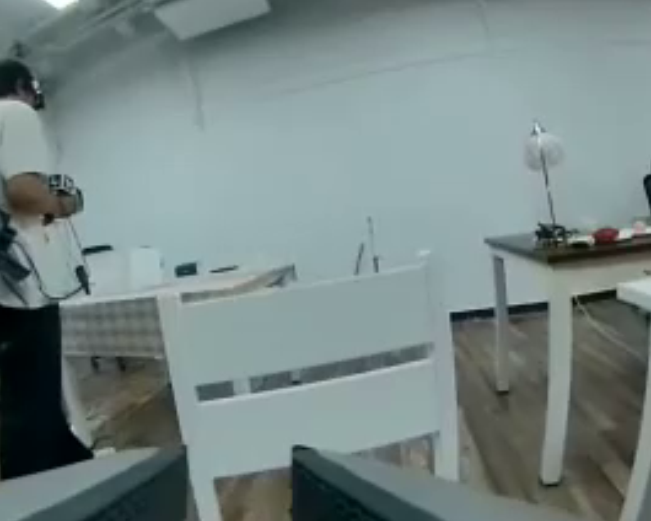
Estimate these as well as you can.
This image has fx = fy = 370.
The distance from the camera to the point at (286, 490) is 3.9 feet.
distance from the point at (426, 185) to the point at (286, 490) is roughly 8.1 feet
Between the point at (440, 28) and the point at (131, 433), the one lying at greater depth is the point at (440, 28).
